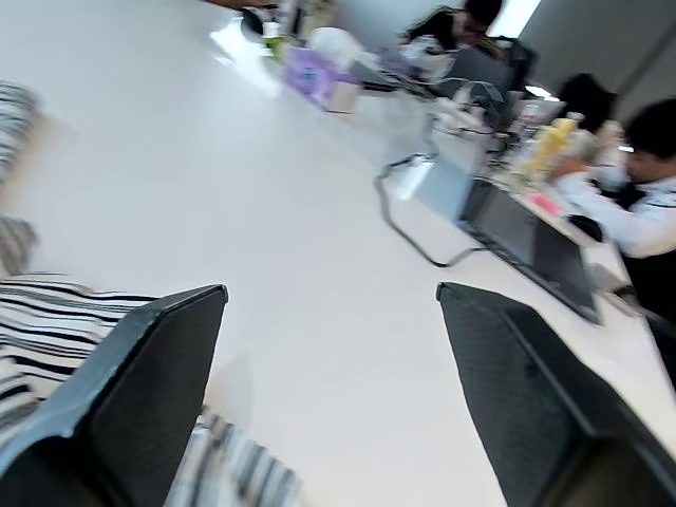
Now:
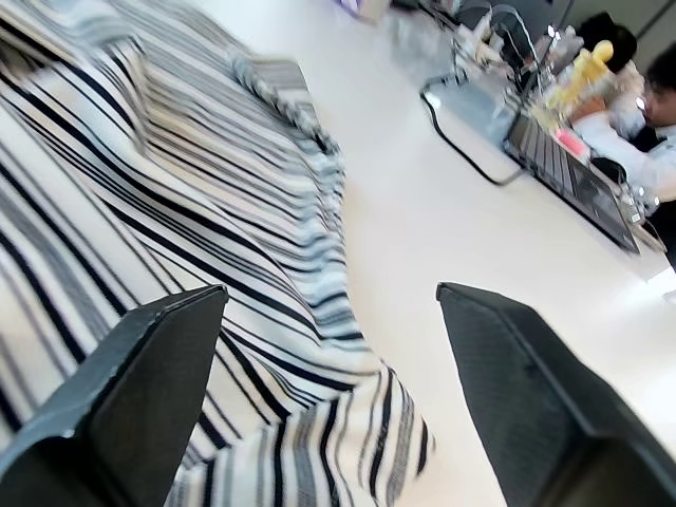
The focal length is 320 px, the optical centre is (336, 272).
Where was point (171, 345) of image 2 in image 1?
on the gripper
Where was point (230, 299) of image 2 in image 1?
hidden
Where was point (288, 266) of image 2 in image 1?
hidden
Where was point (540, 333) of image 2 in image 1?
on the gripper
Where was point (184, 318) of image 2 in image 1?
on the gripper
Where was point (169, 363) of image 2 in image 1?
on the gripper
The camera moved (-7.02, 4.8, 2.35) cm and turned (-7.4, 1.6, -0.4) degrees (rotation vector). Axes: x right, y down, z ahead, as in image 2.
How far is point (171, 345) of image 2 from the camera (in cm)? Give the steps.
Same point in image 1: it moves with the camera, so can't triangulate
Estimated depth ≈ 7.1 cm
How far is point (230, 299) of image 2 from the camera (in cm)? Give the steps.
Same point in image 1: hidden, so can't triangulate
Estimated depth ≈ 13.9 cm
